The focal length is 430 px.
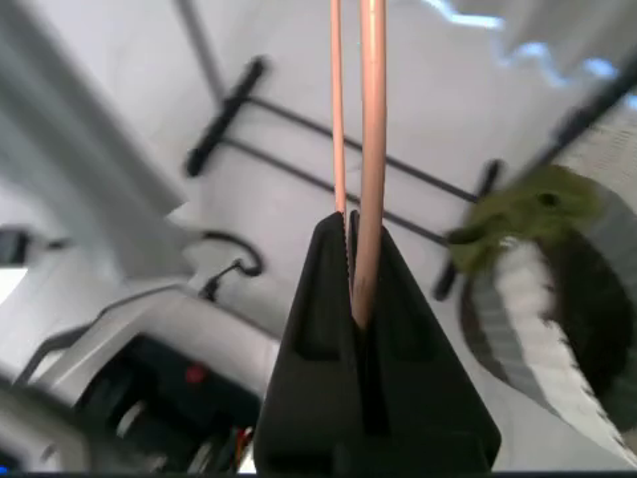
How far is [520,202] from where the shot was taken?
0.625 meters

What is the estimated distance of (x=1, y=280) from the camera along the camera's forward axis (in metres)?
1.061

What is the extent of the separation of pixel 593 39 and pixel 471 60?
0.306m

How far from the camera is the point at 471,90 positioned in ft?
4.057

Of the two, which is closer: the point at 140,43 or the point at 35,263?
the point at 35,263

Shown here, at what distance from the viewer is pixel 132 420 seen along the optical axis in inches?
29.82

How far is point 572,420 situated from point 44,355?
0.935m

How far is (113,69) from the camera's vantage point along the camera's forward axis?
125.5 cm

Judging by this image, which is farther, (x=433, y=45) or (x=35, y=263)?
(x=433, y=45)

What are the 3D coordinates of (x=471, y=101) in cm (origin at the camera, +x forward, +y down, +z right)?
(122.7, -39.2, 43.6)

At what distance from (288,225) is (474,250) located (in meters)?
0.532

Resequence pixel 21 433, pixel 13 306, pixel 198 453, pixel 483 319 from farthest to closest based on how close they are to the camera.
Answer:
1. pixel 13 306
2. pixel 483 319
3. pixel 198 453
4. pixel 21 433

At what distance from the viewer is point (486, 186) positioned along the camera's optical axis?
1.123 m

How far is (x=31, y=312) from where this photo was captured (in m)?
1.041

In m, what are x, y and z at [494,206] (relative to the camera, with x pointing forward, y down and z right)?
(0.683, -0.052, 0.278)

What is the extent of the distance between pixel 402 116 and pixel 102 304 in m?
0.941

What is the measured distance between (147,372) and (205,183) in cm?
53.6

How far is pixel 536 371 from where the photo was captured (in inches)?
28.08

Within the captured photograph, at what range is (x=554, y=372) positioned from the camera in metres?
0.653

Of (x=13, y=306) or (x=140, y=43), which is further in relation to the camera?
(x=140, y=43)

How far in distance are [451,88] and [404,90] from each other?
0.455 ft

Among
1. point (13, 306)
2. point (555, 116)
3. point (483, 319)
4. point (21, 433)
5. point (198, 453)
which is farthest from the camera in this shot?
point (555, 116)

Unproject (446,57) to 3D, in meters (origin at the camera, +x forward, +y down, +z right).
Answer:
(1.266, -0.535, 0.377)
